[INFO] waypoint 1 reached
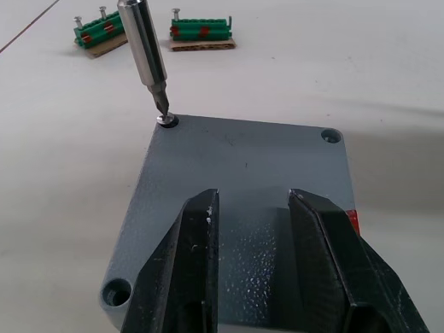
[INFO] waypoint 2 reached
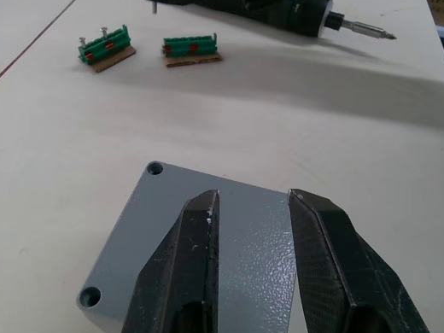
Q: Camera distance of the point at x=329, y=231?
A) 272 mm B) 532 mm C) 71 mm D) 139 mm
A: C
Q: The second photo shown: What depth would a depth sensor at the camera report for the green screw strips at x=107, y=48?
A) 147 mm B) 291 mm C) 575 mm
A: B
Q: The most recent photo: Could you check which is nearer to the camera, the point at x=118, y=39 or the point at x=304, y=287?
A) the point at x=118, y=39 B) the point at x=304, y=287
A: B
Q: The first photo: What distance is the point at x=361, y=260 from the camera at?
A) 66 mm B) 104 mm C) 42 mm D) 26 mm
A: A
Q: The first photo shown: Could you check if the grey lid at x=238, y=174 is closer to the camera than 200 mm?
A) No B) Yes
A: B
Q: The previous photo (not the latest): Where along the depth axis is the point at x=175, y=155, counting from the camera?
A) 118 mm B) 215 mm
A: A
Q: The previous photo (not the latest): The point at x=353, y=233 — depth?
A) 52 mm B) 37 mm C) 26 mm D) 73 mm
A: D
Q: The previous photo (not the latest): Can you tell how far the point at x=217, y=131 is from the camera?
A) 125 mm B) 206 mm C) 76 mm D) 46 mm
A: A
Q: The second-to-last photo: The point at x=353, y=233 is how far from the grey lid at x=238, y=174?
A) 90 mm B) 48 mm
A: B
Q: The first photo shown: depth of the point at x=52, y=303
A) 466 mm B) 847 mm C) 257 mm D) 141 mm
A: D
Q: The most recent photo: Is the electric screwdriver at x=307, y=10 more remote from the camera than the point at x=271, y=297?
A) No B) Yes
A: B
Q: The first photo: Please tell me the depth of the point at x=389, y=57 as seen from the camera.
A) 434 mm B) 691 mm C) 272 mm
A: C
